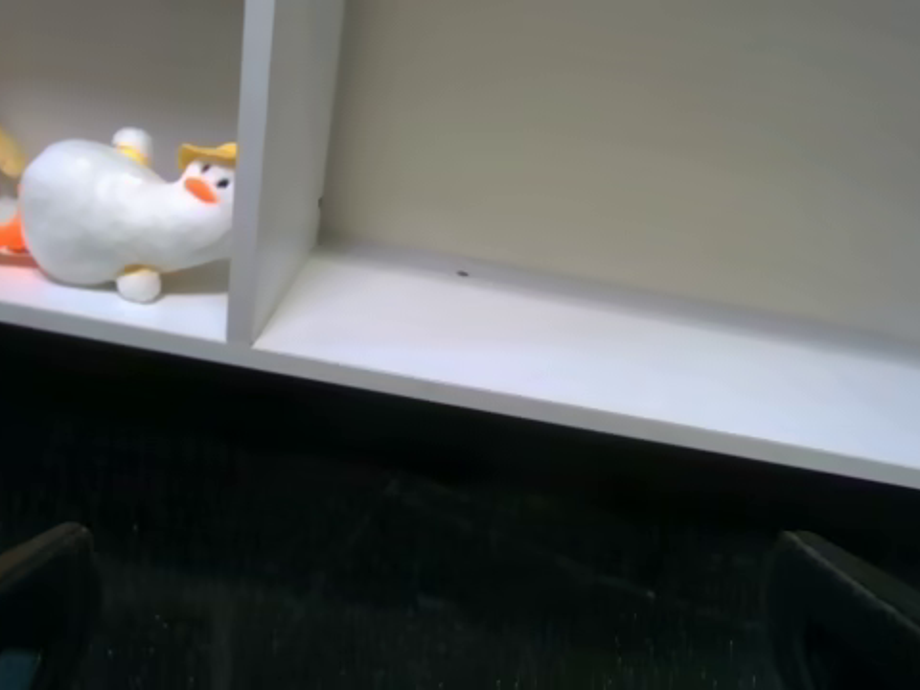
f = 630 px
> Which side, right or left, should the arm veer to deliberately nudge the white duck plush?
left
> Which way, right or left, is the correct direction to pan the camera to centre the white duck plush?
left
